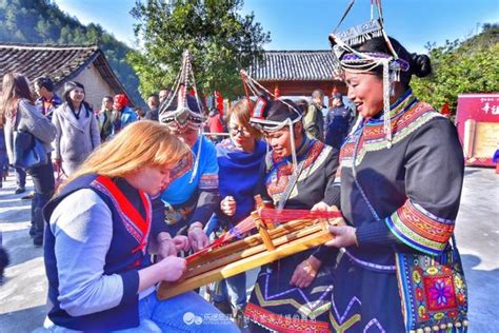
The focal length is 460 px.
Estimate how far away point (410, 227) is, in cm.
151.7
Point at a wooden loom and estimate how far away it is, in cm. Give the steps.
Location: (251, 253)
Edges: (158, 291), (337, 213)
Span in the image = sqrt((337 - 158)^2 + (291 - 213)^2) = 195 px
Real span ≈ 72.4 cm
Distance = focal length * real span / span in the image = 460 * 72.4 / 195 = 170.8 cm
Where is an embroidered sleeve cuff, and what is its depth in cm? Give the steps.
Location: (420, 229)
Edges: (388, 216), (447, 240)
Span in the image = sqrt((447 - 388)^2 + (240 - 216)^2) = 64 px
Real span ≈ 20.9 cm
Distance = focal length * real span / span in the image = 460 * 20.9 / 64 = 150.2 cm
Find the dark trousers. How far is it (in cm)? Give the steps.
Location: (41, 194)
Edges: (36, 237), (48, 159)
Span in the image = sqrt((48 - 36)^2 + (237 - 159)^2) = 79 px
Real span ≈ 64.3 cm
Distance = focal length * real span / span in the image = 460 * 64.3 / 79 = 374.4 cm
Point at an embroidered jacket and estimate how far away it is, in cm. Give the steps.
Location: (402, 183)
Edges: (385, 266), (417, 101)
Span in the image = sqrt((417 - 385)^2 + (266 - 101)^2) = 168 px
Real span ≈ 56.5 cm
Distance = focal length * real span / span in the image = 460 * 56.5 / 168 = 154.7 cm
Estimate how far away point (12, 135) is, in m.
3.559
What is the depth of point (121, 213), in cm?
158.6
